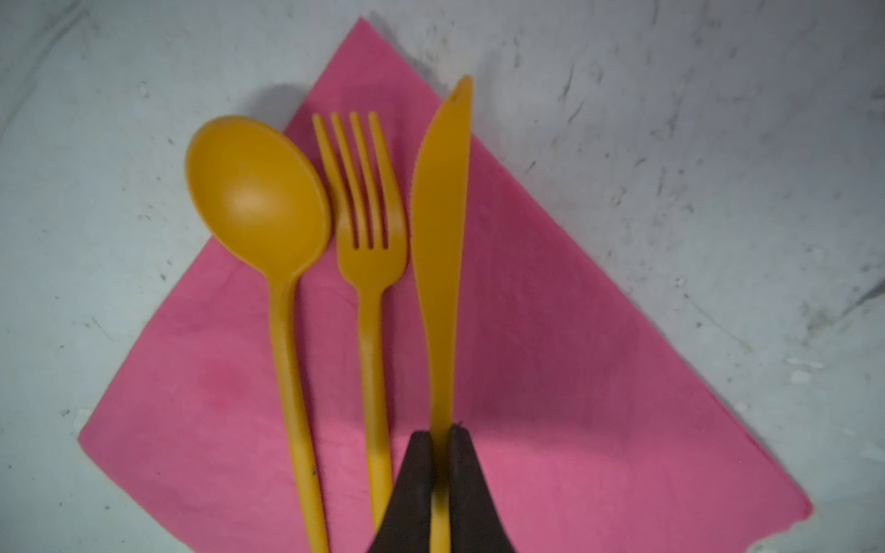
Prompt: Estimate the left/right move needed to align the gripper with the thin pink napkin at (x=622, y=463). Use centimeters. Return JSON. Use signs: + is right.
Response: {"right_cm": 6.4}

Prompt: From the hand camera, give the thin pink napkin at (x=622, y=463)'s vertical offset from the gripper centerline. Use centimeters. Return JSON. Use signs: + is down.
Response: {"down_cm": 1.6}

Prompt: How far from the camera would you say the thin pink napkin at (x=622, y=463) is in centimeters? Return JSON.
Response: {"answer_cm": 10.6}

